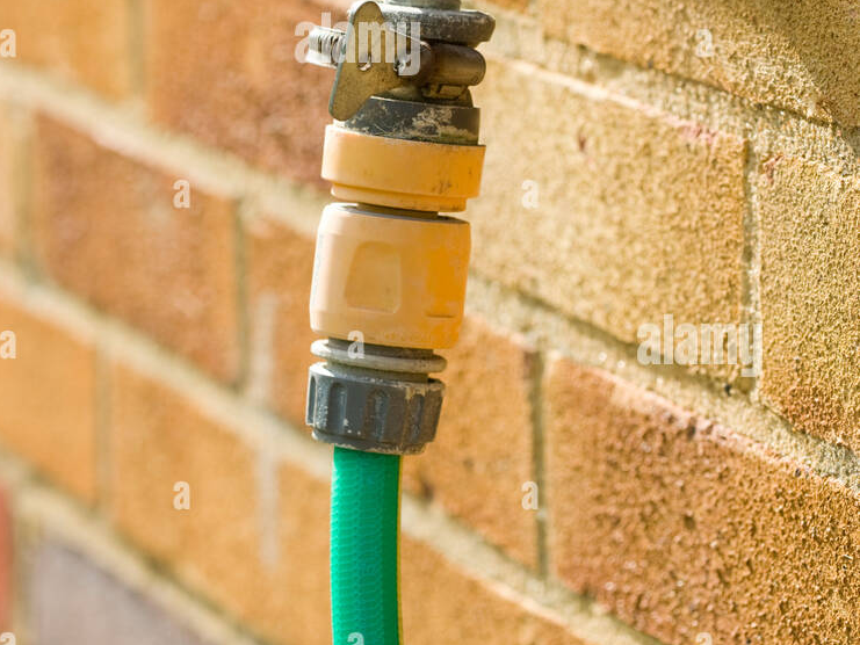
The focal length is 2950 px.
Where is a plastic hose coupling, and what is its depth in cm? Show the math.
Location: (388, 288)
Opposite edges: (368, 449), (404, 139)
Span in pixels = √((404 − 368)² + (449 − 139)²) = 312 px
Real span ≈ 7.3 cm
Distance from the camera = focal length × real span / span in pixels = 2950 × 7.3 / 312 = 69.0 cm
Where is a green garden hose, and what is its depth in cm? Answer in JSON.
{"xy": [368, 627], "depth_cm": 70.2}
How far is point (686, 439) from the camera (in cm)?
76.1
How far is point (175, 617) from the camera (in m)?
1.02
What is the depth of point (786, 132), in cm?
71.6
